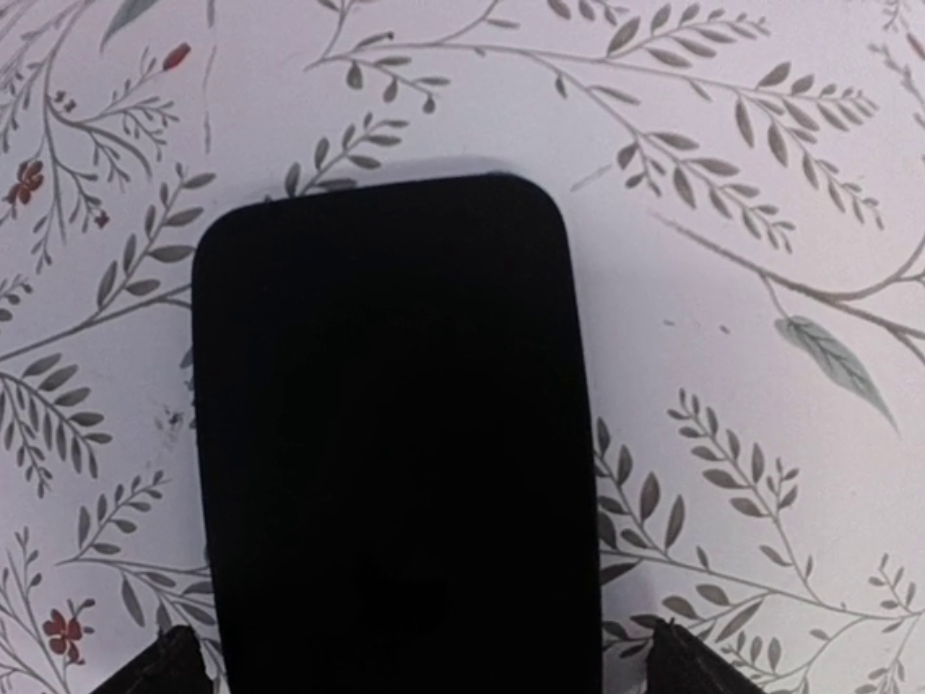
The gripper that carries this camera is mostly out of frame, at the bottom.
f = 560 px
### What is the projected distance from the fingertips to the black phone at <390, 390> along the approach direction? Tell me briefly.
Looks like 2.5 centimetres.

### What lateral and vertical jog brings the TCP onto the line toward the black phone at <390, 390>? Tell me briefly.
Approximately 0.6 centimetres left and 4.4 centimetres up.

